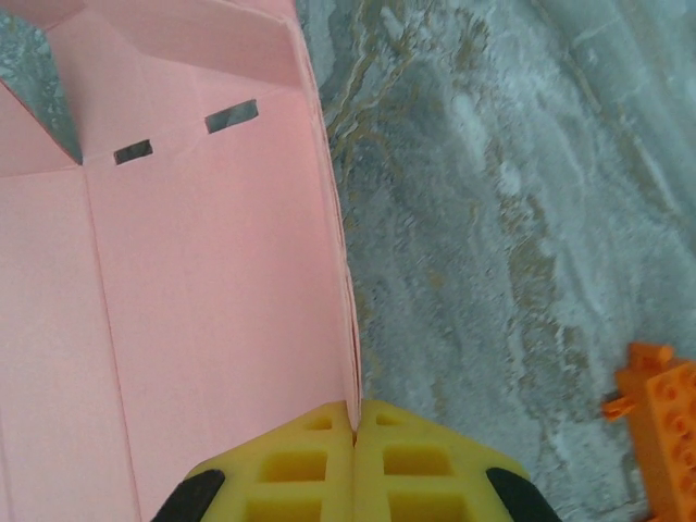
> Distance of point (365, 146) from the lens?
194 mm
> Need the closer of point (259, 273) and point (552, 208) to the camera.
point (259, 273)
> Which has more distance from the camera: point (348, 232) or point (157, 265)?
point (348, 232)
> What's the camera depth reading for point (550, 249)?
214 mm
